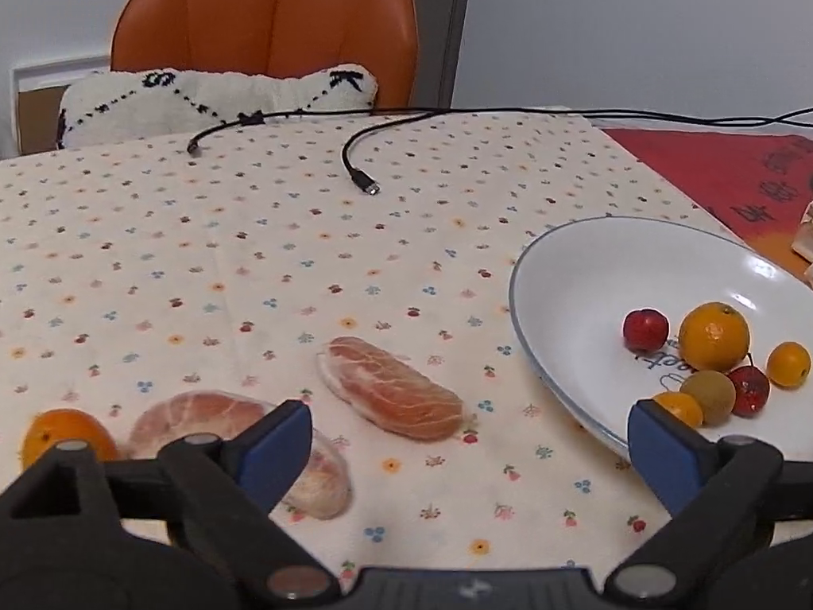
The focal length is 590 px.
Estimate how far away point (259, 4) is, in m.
0.80
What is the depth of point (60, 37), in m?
1.21
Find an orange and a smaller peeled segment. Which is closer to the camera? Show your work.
Orange: pixel (714, 339), depth: about 28.0 cm
Smaller peeled segment: pixel (383, 389), depth: about 23.5 cm
Depths: 23.5 < 28.0
Closer: smaller peeled segment
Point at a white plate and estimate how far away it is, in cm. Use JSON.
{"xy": [586, 273], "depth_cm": 32.8}
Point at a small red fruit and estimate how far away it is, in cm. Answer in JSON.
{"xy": [749, 382], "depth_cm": 26.4}
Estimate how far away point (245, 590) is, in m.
0.06
